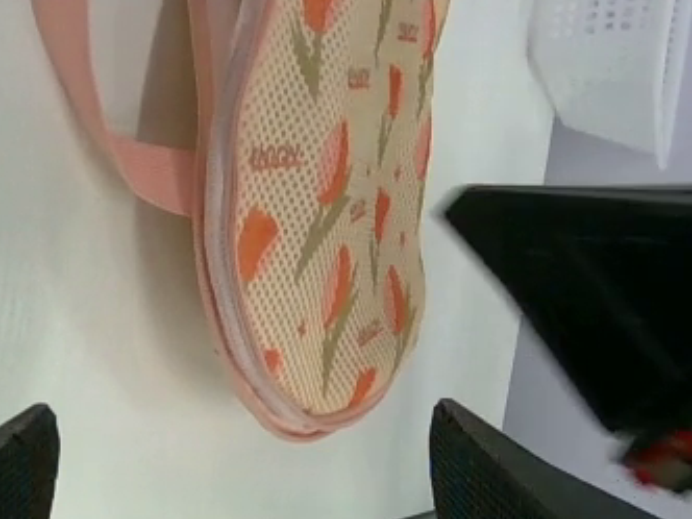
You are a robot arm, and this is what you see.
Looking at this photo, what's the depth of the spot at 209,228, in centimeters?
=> Roughly 23.7 centimeters.
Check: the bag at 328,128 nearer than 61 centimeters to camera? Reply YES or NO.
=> YES.
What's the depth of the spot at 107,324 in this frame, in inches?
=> Roughly 10.0 inches.
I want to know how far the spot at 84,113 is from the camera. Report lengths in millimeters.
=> Roughly 235 millimeters.
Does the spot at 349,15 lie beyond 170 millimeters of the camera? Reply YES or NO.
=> YES.
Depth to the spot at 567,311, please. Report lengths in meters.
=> Roughly 0.224 meters.
